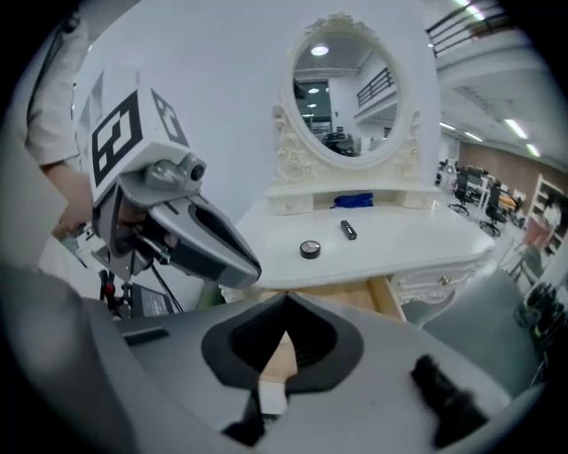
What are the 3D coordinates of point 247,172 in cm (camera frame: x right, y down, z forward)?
(-18.3, -25.1, 57.8)

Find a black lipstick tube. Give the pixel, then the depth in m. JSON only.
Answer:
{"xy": [348, 230], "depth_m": 0.348}

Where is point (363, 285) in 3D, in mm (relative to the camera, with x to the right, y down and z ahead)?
(229, 177, 351)

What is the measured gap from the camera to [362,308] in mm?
296

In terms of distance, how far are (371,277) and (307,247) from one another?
163 mm

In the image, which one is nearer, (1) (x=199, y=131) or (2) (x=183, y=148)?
(2) (x=183, y=148)

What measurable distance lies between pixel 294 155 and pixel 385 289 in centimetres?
54.6

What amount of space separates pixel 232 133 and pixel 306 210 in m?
0.47

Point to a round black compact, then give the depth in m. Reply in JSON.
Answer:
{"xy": [311, 250], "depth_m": 0.298}

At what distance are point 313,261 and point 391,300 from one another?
205 mm

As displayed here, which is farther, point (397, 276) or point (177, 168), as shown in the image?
point (397, 276)

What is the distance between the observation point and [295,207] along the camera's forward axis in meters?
0.50

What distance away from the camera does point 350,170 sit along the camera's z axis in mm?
510

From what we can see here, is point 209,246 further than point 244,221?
No

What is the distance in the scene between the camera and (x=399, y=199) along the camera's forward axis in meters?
0.46

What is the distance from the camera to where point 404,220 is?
0.38m

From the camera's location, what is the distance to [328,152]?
481mm

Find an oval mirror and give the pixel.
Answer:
[343, 84]

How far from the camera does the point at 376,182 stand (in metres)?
0.47

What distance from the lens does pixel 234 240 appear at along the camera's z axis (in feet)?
0.43
